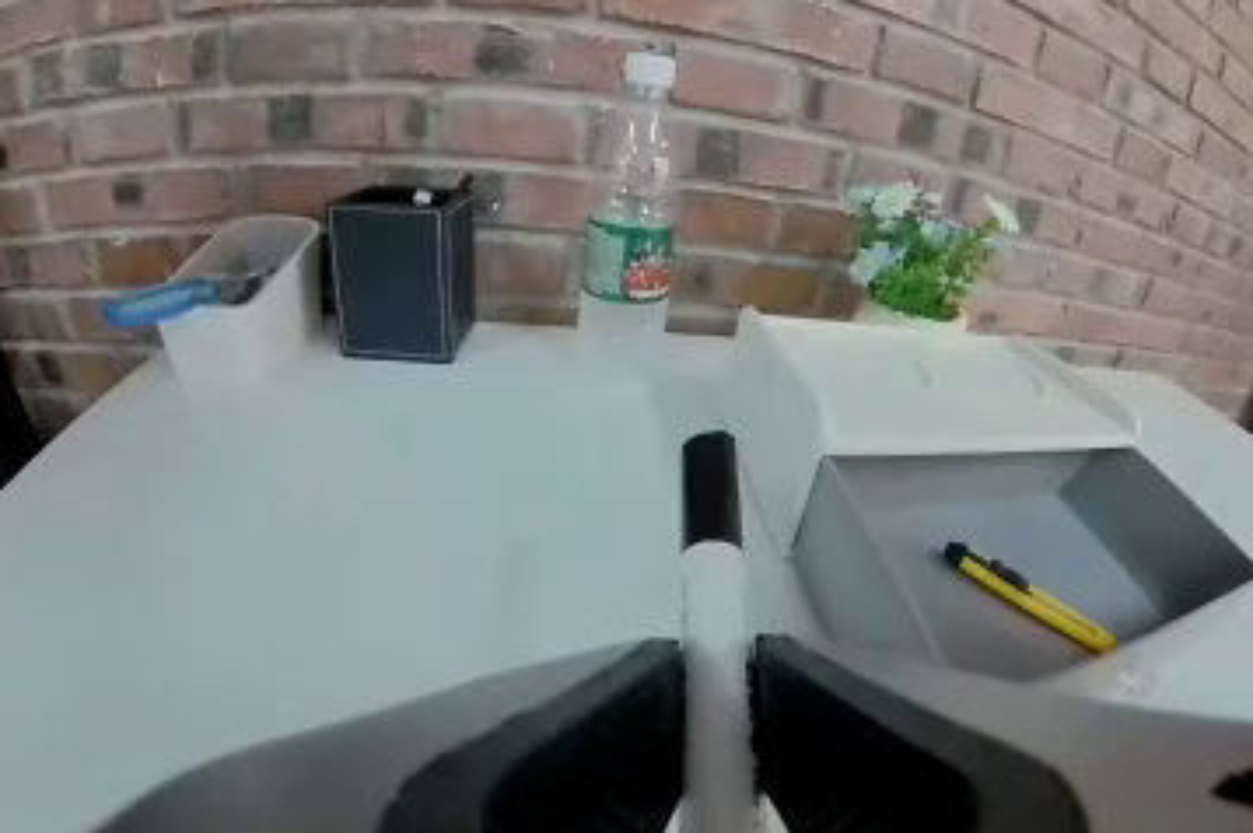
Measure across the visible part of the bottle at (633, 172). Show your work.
True span ≈ 19.6 cm
Edges: (621, 339), (643, 53)
Span in the image = √((643 − 621)² + (339 − 53)²) = 287 px
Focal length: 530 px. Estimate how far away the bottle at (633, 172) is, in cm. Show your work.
Depth = focal length × true span ÷ span in the image = 530 × 19.6 ÷ 287 = 36.2 cm
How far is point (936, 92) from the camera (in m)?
0.456
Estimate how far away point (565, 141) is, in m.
0.408
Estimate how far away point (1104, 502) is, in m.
0.296
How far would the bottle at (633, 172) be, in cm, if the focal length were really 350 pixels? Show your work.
Depth = focal length × true span ÷ span in the image = 350 × 19.6 ÷ 287 = 23.9 cm
